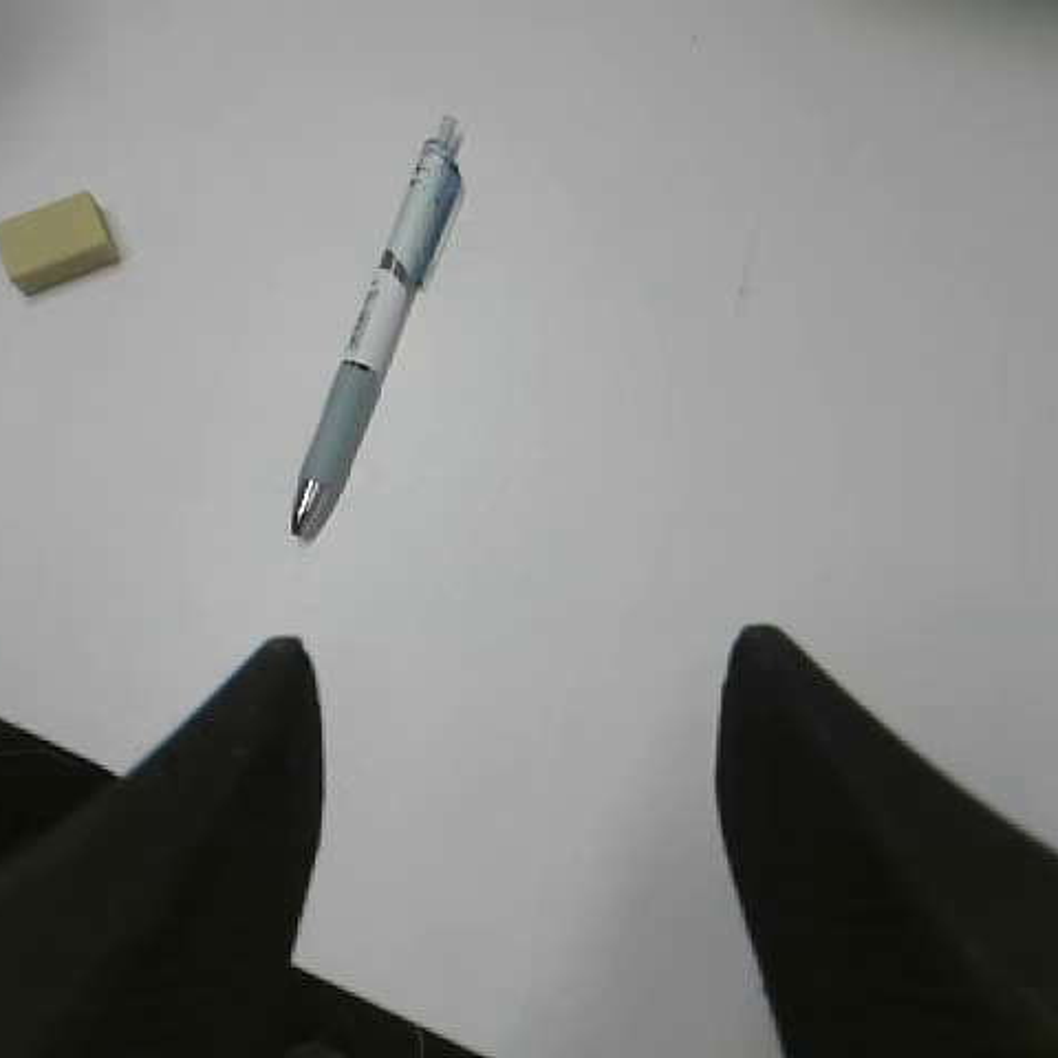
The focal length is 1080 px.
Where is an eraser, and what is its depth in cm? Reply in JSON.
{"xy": [54, 243], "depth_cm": 33.2}
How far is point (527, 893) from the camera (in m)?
0.29
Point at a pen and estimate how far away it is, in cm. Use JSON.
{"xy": [435, 188], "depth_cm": 34.5}
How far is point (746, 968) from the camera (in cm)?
28.1
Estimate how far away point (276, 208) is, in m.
0.35
